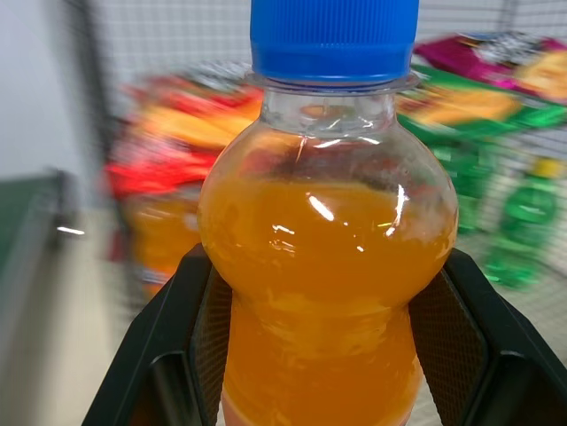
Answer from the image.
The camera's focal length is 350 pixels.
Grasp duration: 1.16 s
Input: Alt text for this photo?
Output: A clear bottle of orange liquid is held in a black gripper, with blurry colourful packets behind it.
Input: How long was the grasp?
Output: The grasp lasted 1.16 s.
Input: Give me the direct distance from the blue cap near (334, 36) to point (372, 218). Report lengths in centimetres. Answer in JSON.
Output: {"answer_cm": 3.2}
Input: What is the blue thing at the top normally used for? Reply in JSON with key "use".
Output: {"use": "closing a bottle"}
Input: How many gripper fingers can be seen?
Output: Two gripper fingers can be seen.
